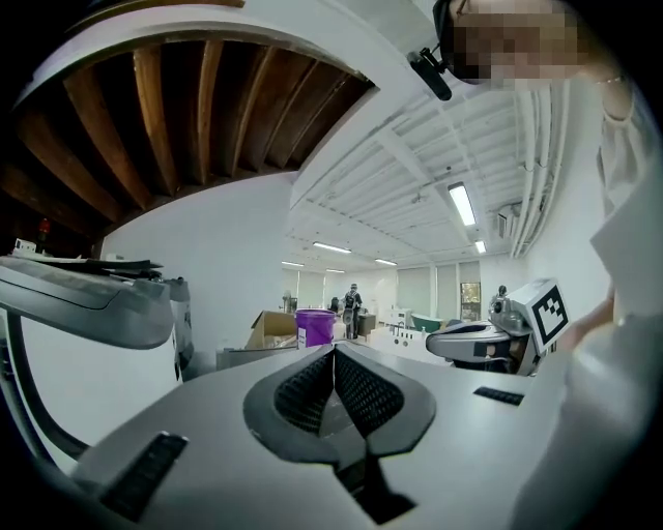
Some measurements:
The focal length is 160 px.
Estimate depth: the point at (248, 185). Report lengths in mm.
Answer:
1371 mm.
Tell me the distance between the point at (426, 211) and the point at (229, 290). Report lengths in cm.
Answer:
322.5 cm.
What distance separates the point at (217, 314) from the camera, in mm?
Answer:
1175 mm.
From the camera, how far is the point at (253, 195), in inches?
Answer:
55.7 in.
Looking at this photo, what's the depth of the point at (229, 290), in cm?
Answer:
125.9 cm.
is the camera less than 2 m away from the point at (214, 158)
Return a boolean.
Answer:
True
